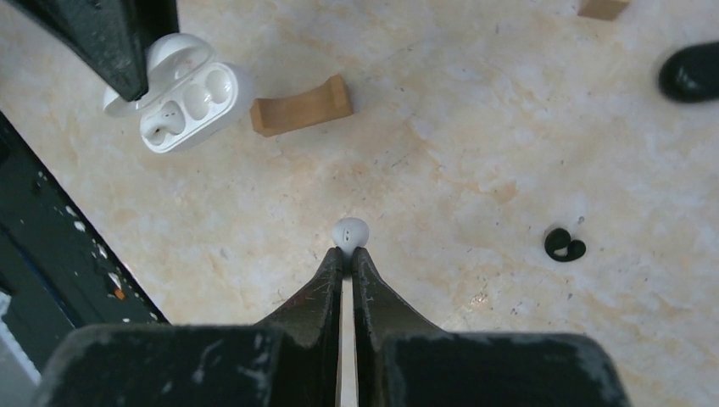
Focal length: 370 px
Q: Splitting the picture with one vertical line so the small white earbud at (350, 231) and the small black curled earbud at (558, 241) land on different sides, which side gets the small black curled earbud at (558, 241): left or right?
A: Right.
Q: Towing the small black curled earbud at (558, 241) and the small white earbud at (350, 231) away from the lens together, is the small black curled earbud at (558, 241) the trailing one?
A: No.
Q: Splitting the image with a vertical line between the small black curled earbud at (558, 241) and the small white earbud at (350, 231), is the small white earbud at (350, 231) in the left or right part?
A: Left.
